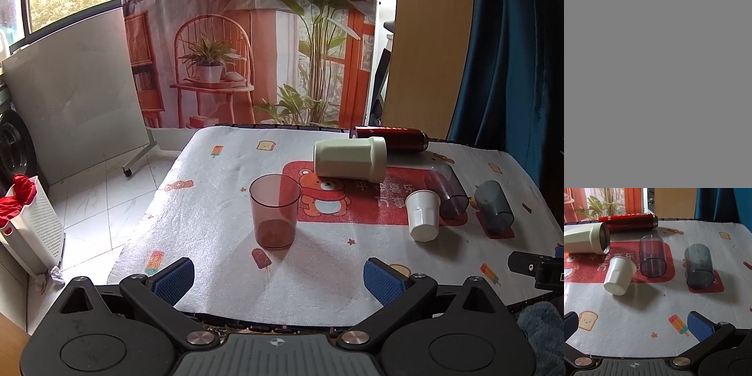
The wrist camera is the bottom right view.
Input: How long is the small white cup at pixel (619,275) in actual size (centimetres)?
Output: 8.4 cm
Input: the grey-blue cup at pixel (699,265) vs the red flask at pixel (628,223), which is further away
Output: the red flask
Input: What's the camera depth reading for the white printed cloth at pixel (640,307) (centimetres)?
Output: 33.9 cm
